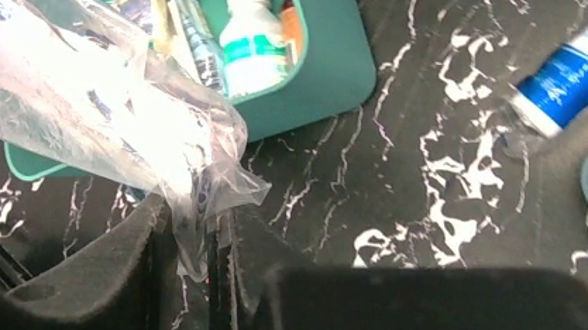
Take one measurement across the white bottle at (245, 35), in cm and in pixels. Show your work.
Actual span ≈ 4.1 cm
Opposite edges: (220, 40), (282, 29)
Span in pixels = √((282 − 220)² + (40 − 29)²) = 63 px
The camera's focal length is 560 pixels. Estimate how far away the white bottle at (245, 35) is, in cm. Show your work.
Distance from the camera = focal length × actual span ÷ span in pixels = 560 × 4.1 ÷ 63 = 36.4 cm
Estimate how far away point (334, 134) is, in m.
0.367
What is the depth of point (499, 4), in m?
0.319
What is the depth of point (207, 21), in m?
0.424
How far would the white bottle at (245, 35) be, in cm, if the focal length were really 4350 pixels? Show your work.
Distance from the camera = focal length × actual span ÷ span in pixels = 4350 × 4.1 ÷ 63 = 283.1 cm
